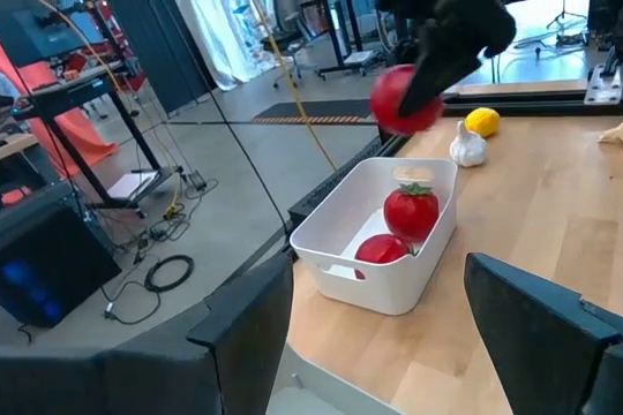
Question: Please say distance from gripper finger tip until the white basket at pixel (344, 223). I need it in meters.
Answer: 0.386 m.

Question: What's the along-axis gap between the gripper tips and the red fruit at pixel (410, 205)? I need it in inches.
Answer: The red fruit at pixel (410, 205): 11.7 in.

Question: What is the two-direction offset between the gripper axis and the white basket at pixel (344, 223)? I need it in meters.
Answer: Move the gripper 0.013 m to the left and 0.129 m down.

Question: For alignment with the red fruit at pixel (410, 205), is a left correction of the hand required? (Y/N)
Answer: N

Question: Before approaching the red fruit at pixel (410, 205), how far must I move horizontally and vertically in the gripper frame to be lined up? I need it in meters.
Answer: The alignment correction needed for the red fruit at pixel (410, 205) in the gripper's own frame is 0.060 m to the right and 0.081 m down.

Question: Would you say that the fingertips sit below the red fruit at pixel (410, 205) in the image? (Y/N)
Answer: Y.

